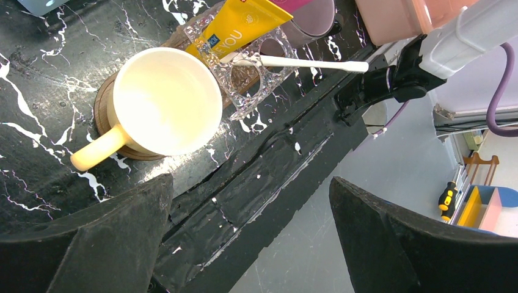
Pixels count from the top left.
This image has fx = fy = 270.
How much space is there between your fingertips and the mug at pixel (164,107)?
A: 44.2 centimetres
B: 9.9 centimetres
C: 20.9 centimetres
B
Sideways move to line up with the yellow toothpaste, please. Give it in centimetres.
0.3 centimetres to the left
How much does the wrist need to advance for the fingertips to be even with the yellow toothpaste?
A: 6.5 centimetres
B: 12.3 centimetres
B
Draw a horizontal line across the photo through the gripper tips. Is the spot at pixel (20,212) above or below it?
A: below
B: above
A
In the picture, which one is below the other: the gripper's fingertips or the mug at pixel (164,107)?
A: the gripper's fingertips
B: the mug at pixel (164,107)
A
